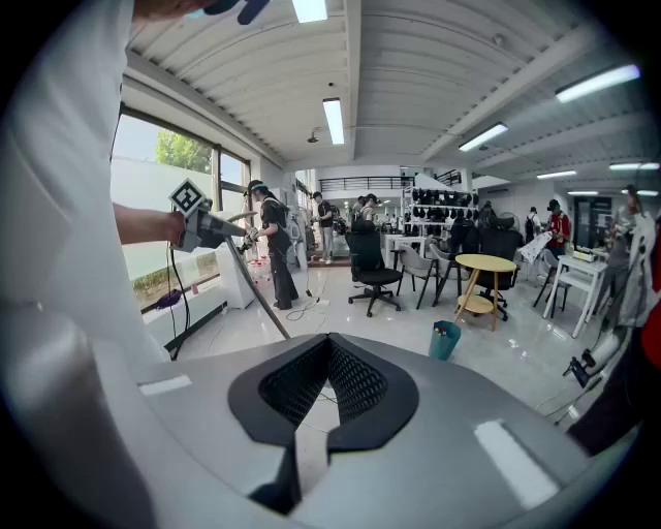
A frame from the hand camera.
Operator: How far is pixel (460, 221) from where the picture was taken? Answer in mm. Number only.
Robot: 2250
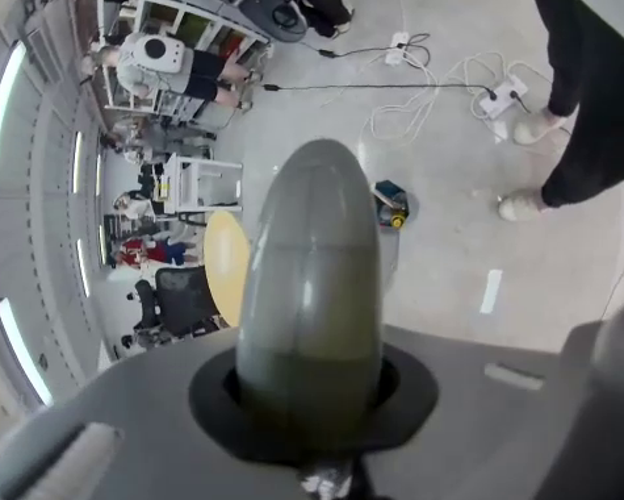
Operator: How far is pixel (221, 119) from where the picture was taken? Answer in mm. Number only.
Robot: 2367
